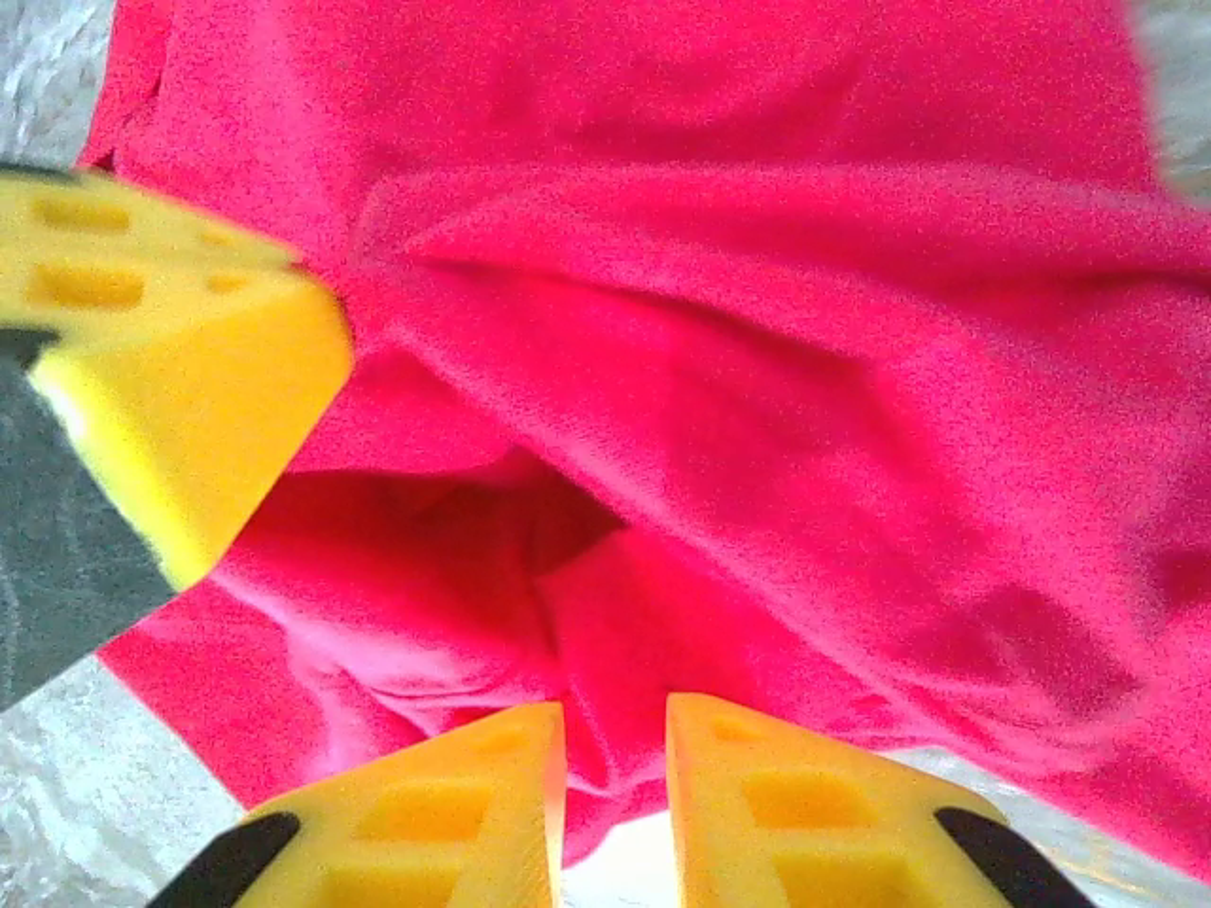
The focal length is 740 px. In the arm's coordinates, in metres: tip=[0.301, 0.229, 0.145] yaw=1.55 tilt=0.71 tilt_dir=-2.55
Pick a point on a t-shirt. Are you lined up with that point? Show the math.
T-shirt: pixel (757, 341)
Where the gripper would land if lowered vertically: (789, 643)
Offset right in the image: about 0.016 m (as if seen from straight overhead; perspective puts the point's pixel left of the landing spot)
Offset up in the image: about 0.052 m
Image right, in the arm's axes = (cos(yaw), sin(yaw)) = (cos(1.55), sin(1.55)) = (0.021, 1.000)
Image up, in the arm's axes = (-sin(yaw), cos(yaw)) = (-1.000, 0.021)
Move = offset right * image right + offset up * image up = 0.016 * (0.021, 1.000) + 0.052 * (-1.000, 0.021) = (-0.052, 0.017) m
New position = tip + move = (0.301, 0.229) + (-0.052, 0.017) = (0.249, 0.246) m
Distance to move = sqrt((-0.052)^2 + 0.017^2) = 0.055 m
Lined up (within 0.02 m)? 0.055 >= 0.02, so no
